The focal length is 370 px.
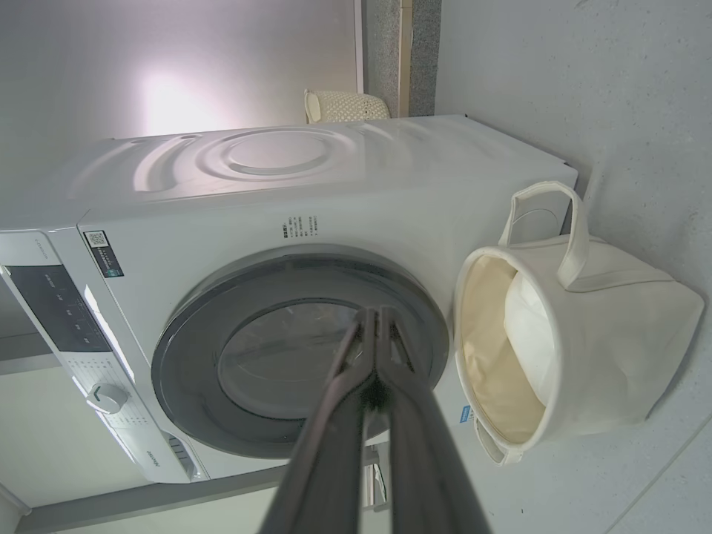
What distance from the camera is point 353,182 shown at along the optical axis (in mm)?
525

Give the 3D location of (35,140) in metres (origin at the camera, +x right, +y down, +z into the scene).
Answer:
(-0.944, -0.373, 1.094)

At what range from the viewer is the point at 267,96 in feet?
3.980

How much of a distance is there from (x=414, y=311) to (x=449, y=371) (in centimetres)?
21.8

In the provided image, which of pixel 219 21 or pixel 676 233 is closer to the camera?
pixel 676 233

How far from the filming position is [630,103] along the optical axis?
48.5cm

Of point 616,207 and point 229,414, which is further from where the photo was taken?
point 229,414

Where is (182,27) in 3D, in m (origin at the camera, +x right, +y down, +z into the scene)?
(-0.509, -0.702, 1.076)

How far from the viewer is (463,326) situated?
0.630 m

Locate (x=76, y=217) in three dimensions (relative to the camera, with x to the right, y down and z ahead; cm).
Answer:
(-33.7, -6.0, 45.4)

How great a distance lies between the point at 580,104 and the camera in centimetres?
58.1

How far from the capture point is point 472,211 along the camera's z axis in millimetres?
516

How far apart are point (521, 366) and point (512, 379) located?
0.123ft

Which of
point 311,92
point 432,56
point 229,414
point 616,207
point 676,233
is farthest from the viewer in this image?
point 311,92

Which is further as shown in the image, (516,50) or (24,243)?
(516,50)

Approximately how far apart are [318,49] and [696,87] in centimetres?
106.0

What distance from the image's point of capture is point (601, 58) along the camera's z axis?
0.525 meters

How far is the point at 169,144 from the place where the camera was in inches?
28.50

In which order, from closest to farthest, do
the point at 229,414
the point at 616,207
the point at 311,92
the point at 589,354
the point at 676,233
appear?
the point at 589,354
the point at 676,233
the point at 616,207
the point at 229,414
the point at 311,92

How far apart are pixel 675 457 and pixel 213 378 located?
678mm

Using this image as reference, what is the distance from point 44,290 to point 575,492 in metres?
0.953

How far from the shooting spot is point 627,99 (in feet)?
1.604

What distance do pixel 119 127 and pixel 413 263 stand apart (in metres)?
1.108
